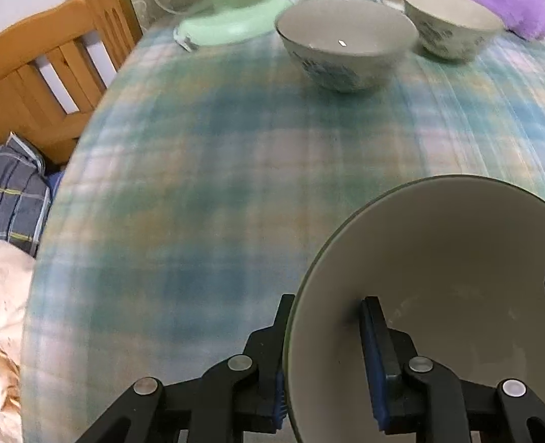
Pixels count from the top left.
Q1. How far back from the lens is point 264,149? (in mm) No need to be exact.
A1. Approx. 256 millimeters.

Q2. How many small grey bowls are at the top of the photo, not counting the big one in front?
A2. There are two small grey bowls.

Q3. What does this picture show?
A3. A robot gripper's dark jaws are at the rim of a big grey-green bowl on a table with a plaid cover, with smaller bowls at the far end and a slatted wooden chair to the left.

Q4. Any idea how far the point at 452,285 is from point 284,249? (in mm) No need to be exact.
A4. Approx. 117 millimeters.

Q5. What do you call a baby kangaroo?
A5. A baby kangaroo is called a joey.

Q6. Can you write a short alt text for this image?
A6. Dark gripper jaws at the edge of a large bowl on a plaid-covered table.

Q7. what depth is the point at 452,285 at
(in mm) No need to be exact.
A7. Approx. 117 millimeters.

